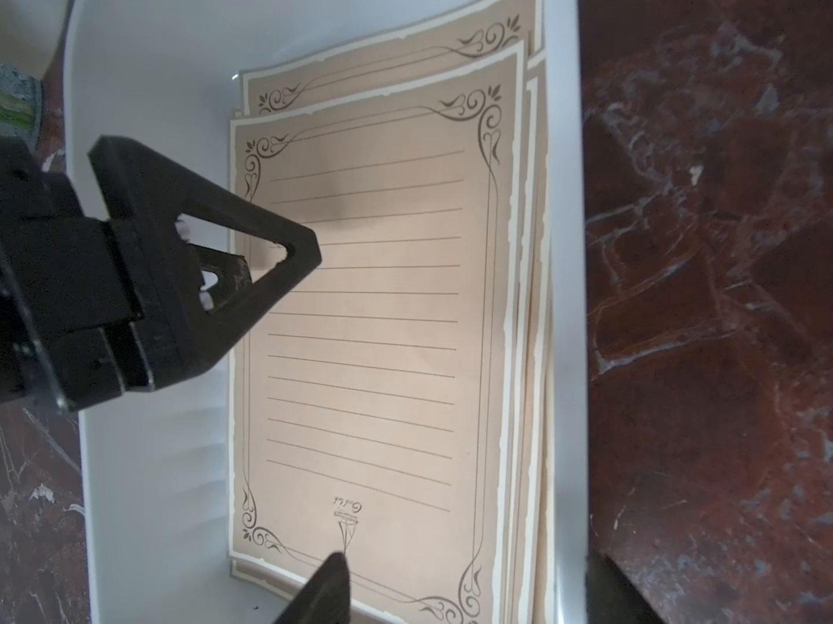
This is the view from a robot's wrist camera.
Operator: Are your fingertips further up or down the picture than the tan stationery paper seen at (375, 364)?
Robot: down
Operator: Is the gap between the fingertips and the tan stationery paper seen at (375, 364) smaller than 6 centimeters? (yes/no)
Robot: no
